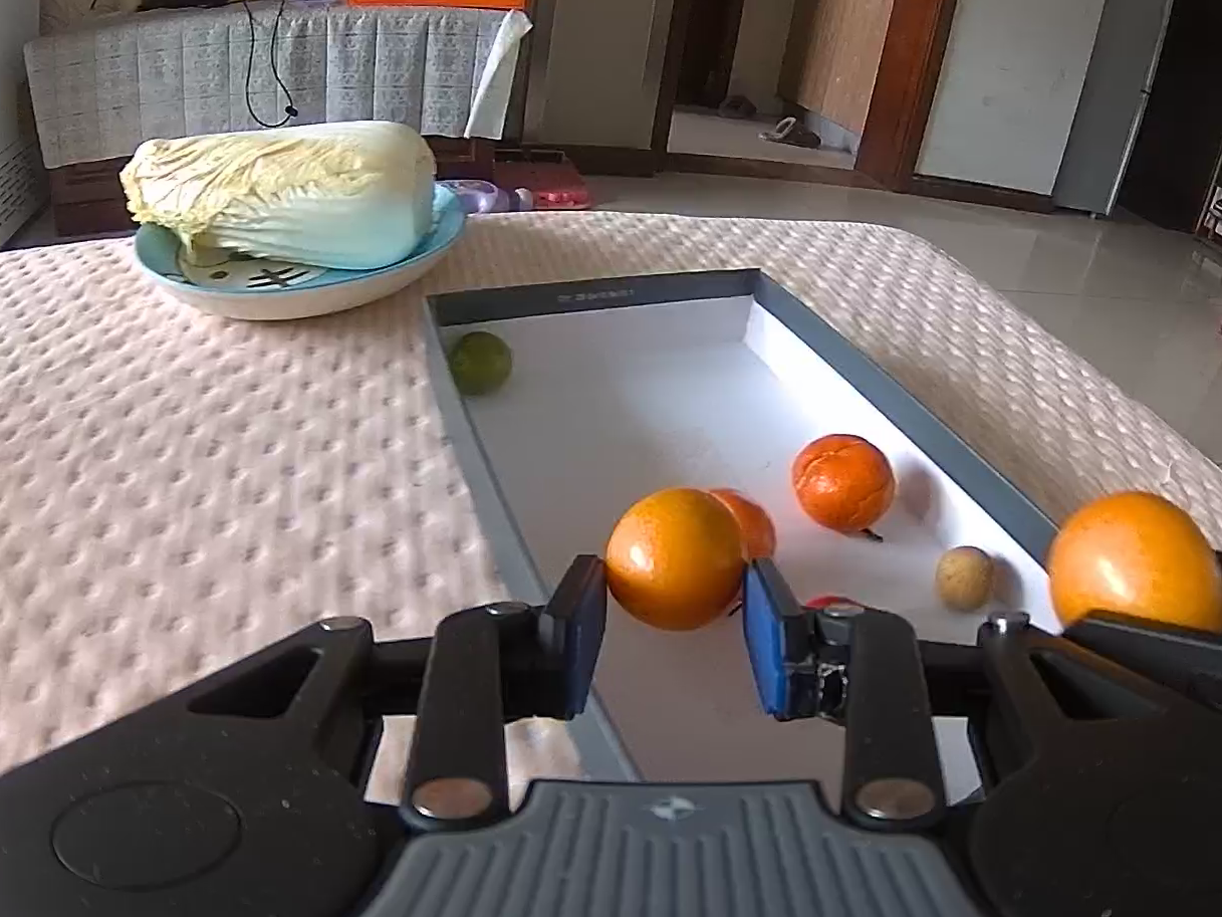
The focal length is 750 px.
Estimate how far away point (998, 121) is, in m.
2.610
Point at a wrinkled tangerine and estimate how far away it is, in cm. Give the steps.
Pixel: (841, 481)
Edge pixels: (790, 467), (893, 498)
Size in pixels = sqrt((893 - 790)**2 + (498 - 467)**2) = 108 px
Physical size ~ 4.1 cm
Distance from the camera = focal length * physical size / size in pixels = 750 * 4.1 / 108 = 28.5 cm
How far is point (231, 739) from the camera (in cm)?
6.0
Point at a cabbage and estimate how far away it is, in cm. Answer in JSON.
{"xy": [287, 193], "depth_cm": 35.4}
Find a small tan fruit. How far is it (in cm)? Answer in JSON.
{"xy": [965, 577], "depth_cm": 24.9}
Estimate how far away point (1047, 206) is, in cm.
297.1
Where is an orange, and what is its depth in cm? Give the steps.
Pixel: (676, 559)
Edge pixels: (662, 489), (686, 630)
Size in pixels = sqrt((686 - 662)**2 + (630 - 489)**2) = 143 px
Physical size ~ 3.0 cm
Distance from the camera = focal length * physical size / size in pixels = 750 * 3.0 / 143 = 15.7 cm
